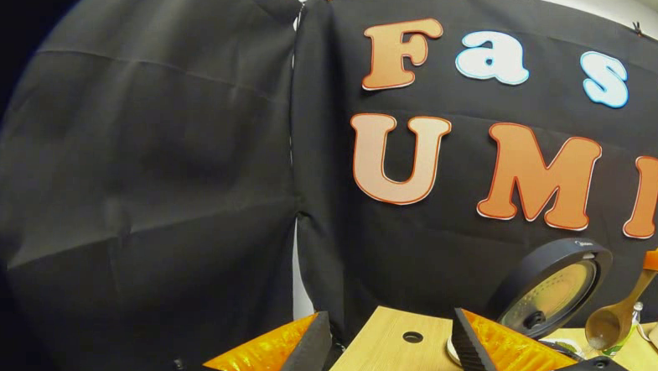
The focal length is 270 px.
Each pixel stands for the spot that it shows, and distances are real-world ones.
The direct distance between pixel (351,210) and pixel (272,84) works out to sixty-one centimetres.
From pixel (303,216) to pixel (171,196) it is fifty-seven centimetres.
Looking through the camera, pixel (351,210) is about ninety-nine centimetres away.
